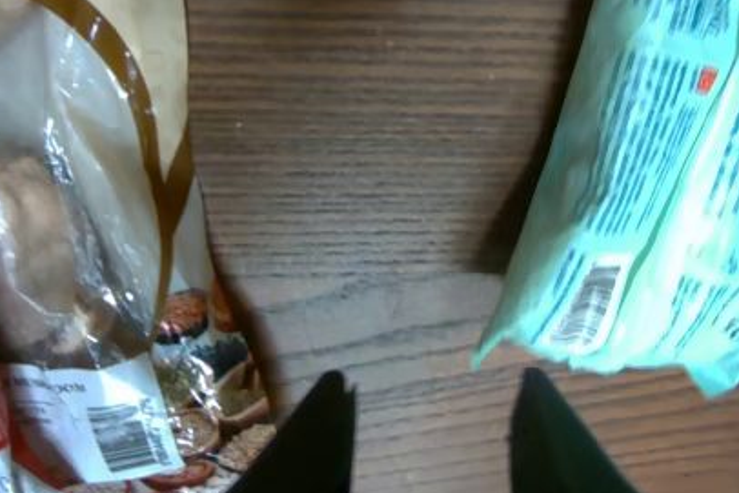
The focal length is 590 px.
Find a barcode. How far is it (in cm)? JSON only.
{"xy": [128, 439], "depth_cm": 15.1}
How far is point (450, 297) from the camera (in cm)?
17.5
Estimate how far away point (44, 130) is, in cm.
12.6
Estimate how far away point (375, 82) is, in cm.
14.7
